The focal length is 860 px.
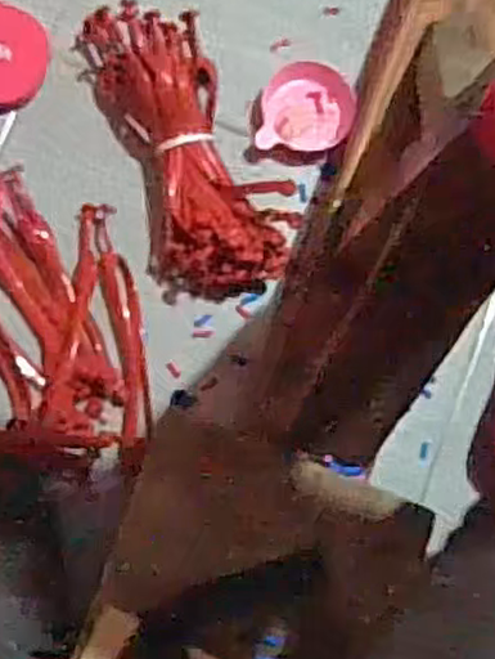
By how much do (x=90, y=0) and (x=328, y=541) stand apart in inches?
17.68

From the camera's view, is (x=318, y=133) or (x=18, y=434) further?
(x=318, y=133)

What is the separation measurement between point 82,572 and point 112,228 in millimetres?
254

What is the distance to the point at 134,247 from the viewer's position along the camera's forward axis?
0.66 m

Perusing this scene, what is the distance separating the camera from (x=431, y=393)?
68.0 centimetres

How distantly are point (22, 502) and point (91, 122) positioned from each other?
0.29 metres

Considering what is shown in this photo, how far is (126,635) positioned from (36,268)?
276mm

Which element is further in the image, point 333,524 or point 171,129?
point 171,129

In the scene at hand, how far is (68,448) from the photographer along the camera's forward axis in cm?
62.2

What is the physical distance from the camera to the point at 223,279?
0.64 m

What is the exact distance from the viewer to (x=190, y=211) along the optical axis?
2.059ft

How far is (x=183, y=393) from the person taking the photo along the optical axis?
2.130ft

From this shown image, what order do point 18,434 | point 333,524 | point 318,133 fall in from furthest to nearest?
point 318,133
point 18,434
point 333,524

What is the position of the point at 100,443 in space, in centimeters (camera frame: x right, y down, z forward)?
(-10.8, 8.4, 62.9)

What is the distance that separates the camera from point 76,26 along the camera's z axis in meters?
0.68

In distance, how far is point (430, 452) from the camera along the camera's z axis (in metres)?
0.67

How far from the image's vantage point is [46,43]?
26.63 inches

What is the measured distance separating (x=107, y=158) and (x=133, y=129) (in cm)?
3.0

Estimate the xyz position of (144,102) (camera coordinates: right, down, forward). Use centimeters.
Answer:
(-7.5, -16.3, 64.3)

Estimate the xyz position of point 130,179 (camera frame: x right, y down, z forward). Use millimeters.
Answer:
(-90, -113, 671)

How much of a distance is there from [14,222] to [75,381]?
125 millimetres

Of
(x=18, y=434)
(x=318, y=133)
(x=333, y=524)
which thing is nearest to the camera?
(x=333, y=524)
